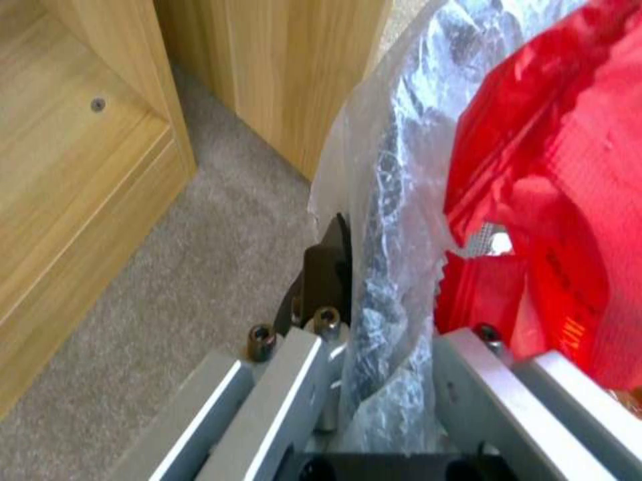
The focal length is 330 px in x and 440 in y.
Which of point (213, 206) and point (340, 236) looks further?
point (213, 206)

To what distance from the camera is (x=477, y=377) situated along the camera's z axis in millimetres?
76

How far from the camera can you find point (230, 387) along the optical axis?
78 millimetres

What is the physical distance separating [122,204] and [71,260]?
0.060 meters

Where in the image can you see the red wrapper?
(555, 200)

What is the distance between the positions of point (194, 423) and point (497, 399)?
0.065 meters

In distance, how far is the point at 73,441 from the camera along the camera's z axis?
0.331 m

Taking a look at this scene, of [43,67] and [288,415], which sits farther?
[43,67]

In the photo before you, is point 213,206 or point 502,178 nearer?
point 502,178

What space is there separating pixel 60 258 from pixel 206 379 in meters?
0.307

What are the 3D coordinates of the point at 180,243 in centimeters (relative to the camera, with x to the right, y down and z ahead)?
(-17.3, 0.0, 40.7)

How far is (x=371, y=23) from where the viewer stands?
0.873 feet

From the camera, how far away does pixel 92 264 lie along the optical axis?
1.114 ft

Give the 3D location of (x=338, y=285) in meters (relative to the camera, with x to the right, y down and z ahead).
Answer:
(0.007, 0.011, 0.116)

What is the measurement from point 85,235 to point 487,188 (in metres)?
0.349

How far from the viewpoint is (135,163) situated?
332 mm

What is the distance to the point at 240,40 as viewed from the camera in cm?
36.6

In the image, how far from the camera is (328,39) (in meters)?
0.298
